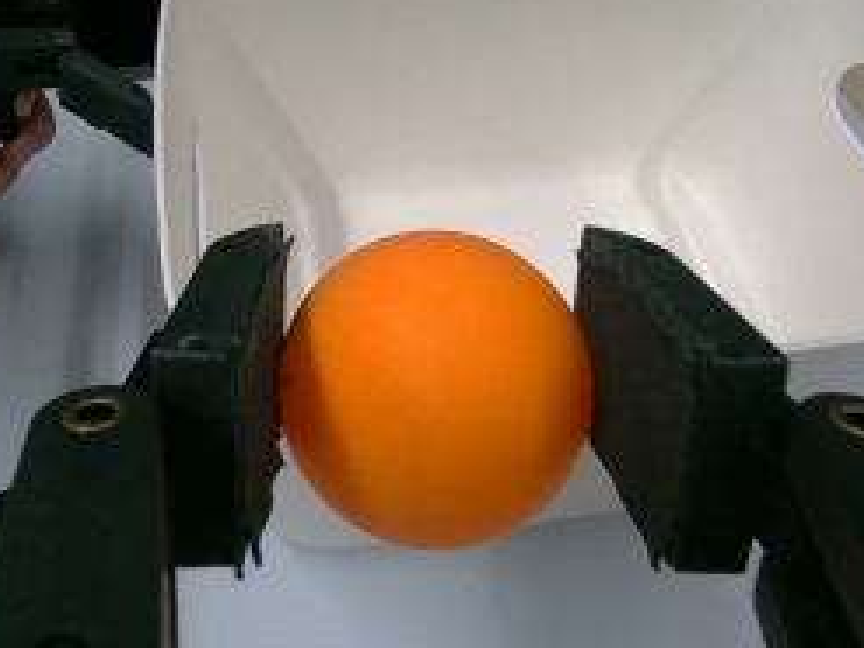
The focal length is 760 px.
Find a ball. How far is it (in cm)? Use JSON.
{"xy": [438, 387], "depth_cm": 8.3}
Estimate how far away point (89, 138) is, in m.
0.40
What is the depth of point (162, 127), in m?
0.20
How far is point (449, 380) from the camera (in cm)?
8.3
